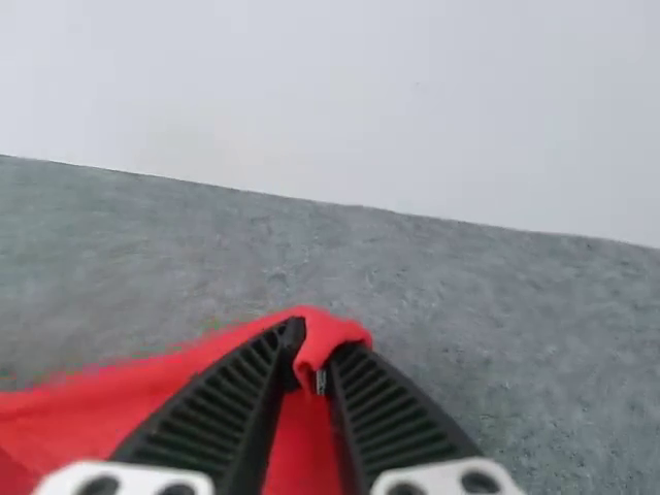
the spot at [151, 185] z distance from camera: 407 millimetres.
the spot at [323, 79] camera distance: 355 millimetres.
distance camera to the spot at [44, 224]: 364 millimetres.
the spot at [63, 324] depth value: 314 millimetres.
